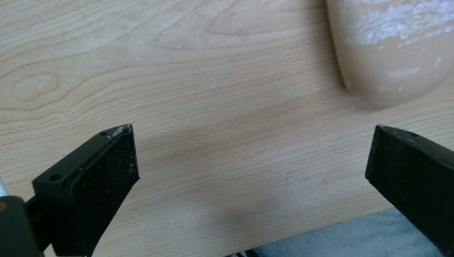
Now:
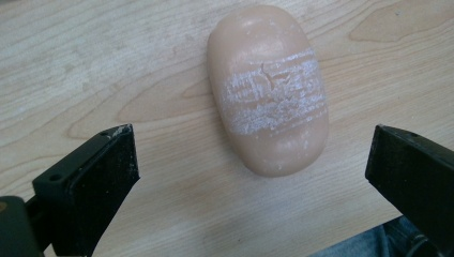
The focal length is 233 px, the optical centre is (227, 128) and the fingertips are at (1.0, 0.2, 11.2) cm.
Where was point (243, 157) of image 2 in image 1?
[352, 78]
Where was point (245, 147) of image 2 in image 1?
[363, 60]
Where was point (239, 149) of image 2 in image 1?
[351, 65]
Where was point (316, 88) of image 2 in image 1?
out of view
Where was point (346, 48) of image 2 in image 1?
out of view
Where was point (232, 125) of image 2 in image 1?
[351, 34]
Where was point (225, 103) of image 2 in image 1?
[346, 5]
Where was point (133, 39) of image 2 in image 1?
out of view
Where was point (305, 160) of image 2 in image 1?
[431, 81]
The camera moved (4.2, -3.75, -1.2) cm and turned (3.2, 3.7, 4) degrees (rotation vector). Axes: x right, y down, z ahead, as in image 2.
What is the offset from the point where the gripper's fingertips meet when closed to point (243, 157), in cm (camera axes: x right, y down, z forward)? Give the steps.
Same point in image 1: (352, 78)
Lens distortion: small
Corrected for the turn = (352, 78) rotated by (-3.2, -3.7, -4) degrees = (329, 85)
Parallax in x = 329 - 243 = 86 px
Pixels from centre = 329 - 227 = 102 px
Depth = (focal length × move right - pixels from centre × move ahead) / parallax = (233 × 4.2 - 102 × (-1.2)) / 86 = (978.6 - (-122.4)) / 86 = 1101 / 86 = 12.8 cm
Right of the camera = (x - centre x) × depth / focal length = (243 - 227) × 12.8 / 233 = 0.9 cm
Down from the camera = (y - centre y) × depth / focal length = (157 - 128) × 12.8 / 233 = 1.6 cm
Offset = (right, down, depth) - fingertips = (0.9, 1.6, 12.8) - (1.0, 0.2, 11.2) = (-0.1, 1.4, 1.6) cm
Is that point where the fingertips would close? no
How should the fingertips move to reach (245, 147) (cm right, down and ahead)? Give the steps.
Same point in image 1: (363, 60)
Lens distortion: small
Corrected for the turn = (363, 60) rotated by (-3.2, -3.7, -4) degrees = (337, 68)
Parallax in x = 337 - 245 = 92 px
Pixels from centre = 337 - 227 = 110 px
Depth = (focal length × move right - pixels from centre × move ahead) / parallax = (233 × 4.2 - 110 × (-1.2)) / 92 = (978.6 - (-132)) / 92 = 1110.6 / 92 = 12.1 cm
Right of the camera = (x - centre x) × depth / focal length = (245 - 227) × 12.1 / 233 = 0.9 cm
Down from the camera = (y - centre y) × depth / focal length = (147 - 128) × 12.1 / 233 = 1.0 cm
Offset = (right, down, depth) - fingertips = (0.9, 1.0, 12.1) - (1.0, 0.2, 11.2) = (-0.1, 0.8, 0.9) cm
Is that point where the fingertips would close? maybe
